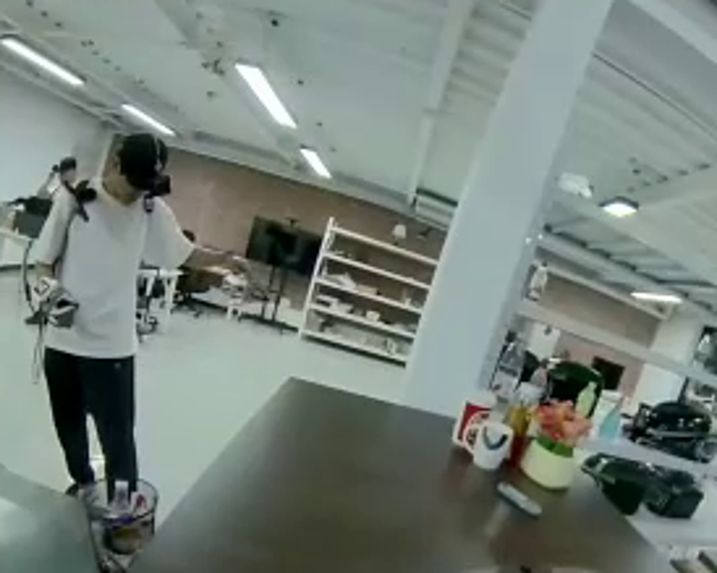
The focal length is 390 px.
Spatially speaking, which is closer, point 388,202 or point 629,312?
point 629,312

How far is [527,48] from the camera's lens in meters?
1.140

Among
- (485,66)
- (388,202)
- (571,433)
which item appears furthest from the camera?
(388,202)

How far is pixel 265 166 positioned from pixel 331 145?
0.916 meters

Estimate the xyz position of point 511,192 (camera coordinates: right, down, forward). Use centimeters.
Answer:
(43.3, -29.8, 114.0)

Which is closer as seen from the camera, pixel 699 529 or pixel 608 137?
pixel 699 529

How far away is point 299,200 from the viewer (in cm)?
526.2

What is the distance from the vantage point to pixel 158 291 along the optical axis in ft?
16.296

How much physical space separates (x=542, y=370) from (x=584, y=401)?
0.707 feet

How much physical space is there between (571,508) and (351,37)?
9.511 feet

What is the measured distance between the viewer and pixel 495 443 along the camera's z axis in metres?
0.717

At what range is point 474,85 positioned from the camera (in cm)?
255.8

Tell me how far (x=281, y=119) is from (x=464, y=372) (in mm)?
3047

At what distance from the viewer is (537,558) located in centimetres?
43.8

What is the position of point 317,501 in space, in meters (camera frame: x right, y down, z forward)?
(-0.074, 0.294, 0.530)

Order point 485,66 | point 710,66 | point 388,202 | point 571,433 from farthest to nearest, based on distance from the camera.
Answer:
point 388,202 > point 485,66 > point 710,66 > point 571,433

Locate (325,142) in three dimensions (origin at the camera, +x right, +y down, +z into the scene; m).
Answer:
(-0.418, -1.639, 4.817)

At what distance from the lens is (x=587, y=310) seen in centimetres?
407.1

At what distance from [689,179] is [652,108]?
28.31 inches

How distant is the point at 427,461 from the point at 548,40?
1.282m

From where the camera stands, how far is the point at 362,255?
514.7cm

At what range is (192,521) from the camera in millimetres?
432

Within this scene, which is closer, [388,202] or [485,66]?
[485,66]
